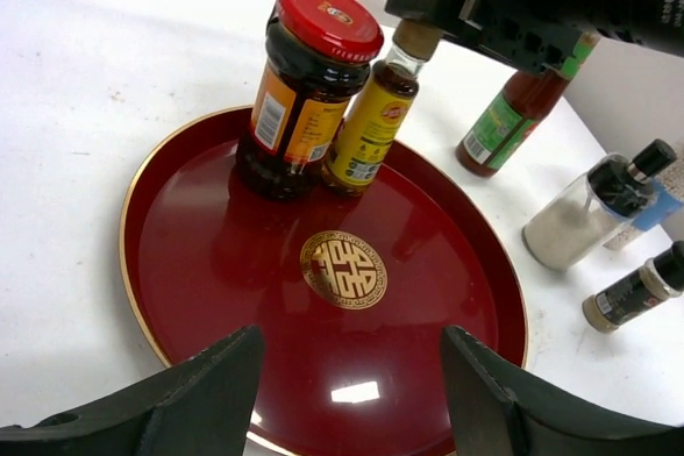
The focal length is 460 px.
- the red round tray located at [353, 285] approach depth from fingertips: 5.2 inches.
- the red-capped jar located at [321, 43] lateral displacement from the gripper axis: Left: 0.7 inches.
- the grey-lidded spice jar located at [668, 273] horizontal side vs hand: Right.
